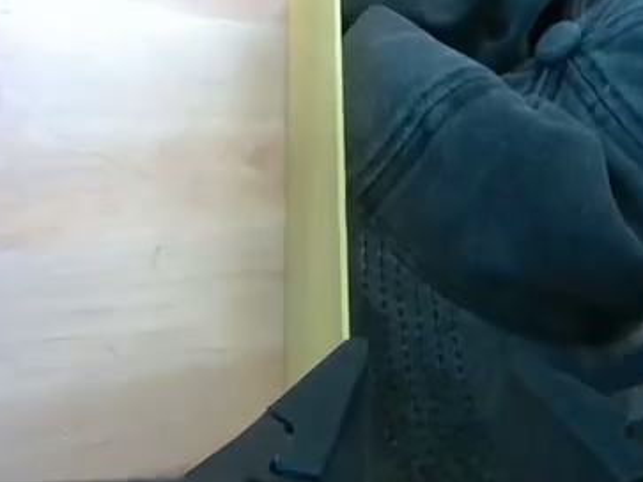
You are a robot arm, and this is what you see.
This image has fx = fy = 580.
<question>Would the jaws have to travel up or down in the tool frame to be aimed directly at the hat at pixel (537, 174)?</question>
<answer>up</answer>
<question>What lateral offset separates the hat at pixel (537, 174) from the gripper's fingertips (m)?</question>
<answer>right by 0.033 meters</answer>
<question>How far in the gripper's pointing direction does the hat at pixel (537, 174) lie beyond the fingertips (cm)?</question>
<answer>6.8 centimeters</answer>
